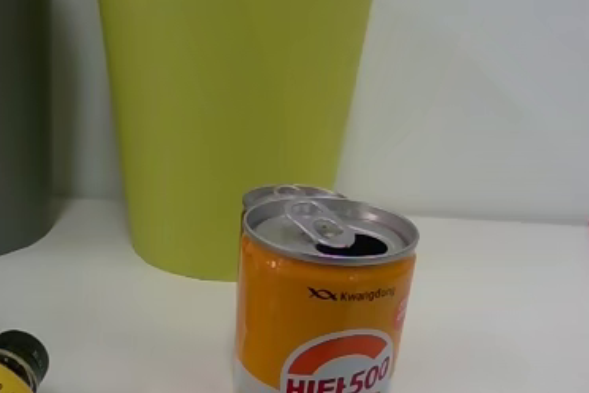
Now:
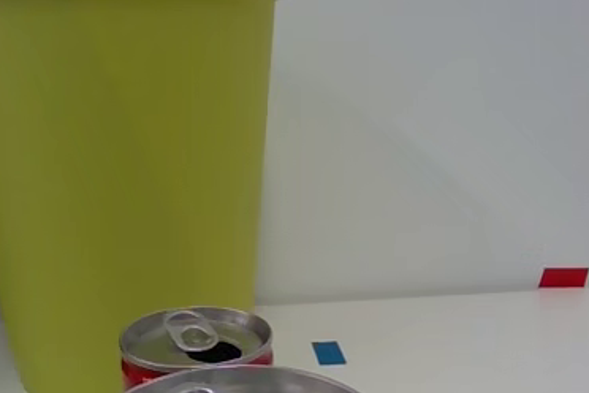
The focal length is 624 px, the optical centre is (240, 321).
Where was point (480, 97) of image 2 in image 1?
[563, 38]
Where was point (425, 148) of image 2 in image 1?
[503, 82]
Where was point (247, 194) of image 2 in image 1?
[339, 107]
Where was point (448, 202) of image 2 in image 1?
[518, 135]
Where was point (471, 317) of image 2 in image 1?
[521, 241]
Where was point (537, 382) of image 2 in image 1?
[566, 297]
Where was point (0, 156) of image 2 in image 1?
[146, 55]
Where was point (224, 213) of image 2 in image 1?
[318, 120]
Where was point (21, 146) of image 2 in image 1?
[164, 49]
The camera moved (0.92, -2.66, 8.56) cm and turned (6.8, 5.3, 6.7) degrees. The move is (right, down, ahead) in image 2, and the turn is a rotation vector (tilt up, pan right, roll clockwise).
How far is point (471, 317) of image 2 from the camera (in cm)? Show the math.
Match in image 1: (521, 241)
Lens distortion: small
With the camera's turn undone = (521, 241) rotated by (-6.8, -5.3, -6.7) degrees = (445, 289)
Parallax in y = 289 - 317 = -28 px
Pixels from centre = 289 - 321 = -32 px
Depth = (focal length * move down - pixels from centre * move ahead) / parallax = (624 * (-2.66) - (-32) * 8.56) / (-28) = (-1659.84 - (-273.92)) / (-28) = -1385.92 / (-28) = 49.5 cm
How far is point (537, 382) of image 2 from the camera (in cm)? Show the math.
Match in image 1: (566, 297)
Lens distortion: small
With the camera's turn undone = (566, 297) rotated by (-6.8, -5.3, -6.7) degrees = (495, 337)
Parallax in y = 337 - 382 = -45 px
Pixels from centre = 337 - 321 = 16 px
Depth = (focal length * move down - pixels from centre * move ahead) / parallax = (624 * (-2.66) - 16 * 8.56) / (-45) = (-1659.84 - 136.96) / (-45) = -1796.8 / (-45) = 39.9 cm
